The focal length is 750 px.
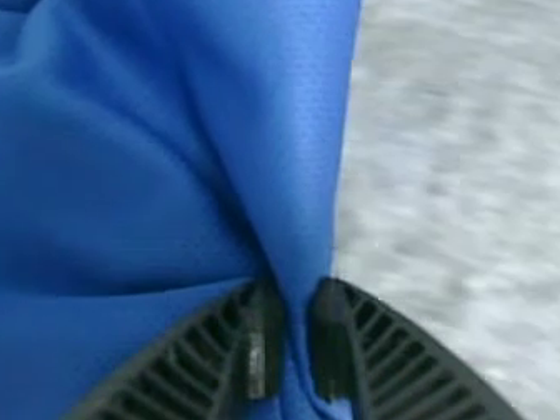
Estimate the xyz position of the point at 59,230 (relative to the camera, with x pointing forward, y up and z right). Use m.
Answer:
(0.161, -0.004, -0.044)

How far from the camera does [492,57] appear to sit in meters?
0.156

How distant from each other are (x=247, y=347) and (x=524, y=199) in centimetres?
7.0

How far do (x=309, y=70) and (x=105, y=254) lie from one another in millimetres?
56

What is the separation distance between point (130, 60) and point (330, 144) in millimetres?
45

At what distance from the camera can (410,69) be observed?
0.524 ft

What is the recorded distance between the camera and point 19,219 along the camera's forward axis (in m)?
0.162

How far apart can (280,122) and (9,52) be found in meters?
0.062

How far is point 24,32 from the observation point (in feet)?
0.529

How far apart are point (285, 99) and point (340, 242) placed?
0.037m

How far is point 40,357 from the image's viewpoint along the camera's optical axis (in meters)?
0.154

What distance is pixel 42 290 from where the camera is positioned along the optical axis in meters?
0.161

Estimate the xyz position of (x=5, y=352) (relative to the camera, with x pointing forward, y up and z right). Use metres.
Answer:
(0.157, -0.027, -0.053)

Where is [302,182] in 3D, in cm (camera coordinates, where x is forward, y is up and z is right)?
(14.4, 0.5, 0.4)

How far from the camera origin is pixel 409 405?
98 mm

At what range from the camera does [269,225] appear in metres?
0.147

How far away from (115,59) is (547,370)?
11.0cm

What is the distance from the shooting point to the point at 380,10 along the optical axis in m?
0.162
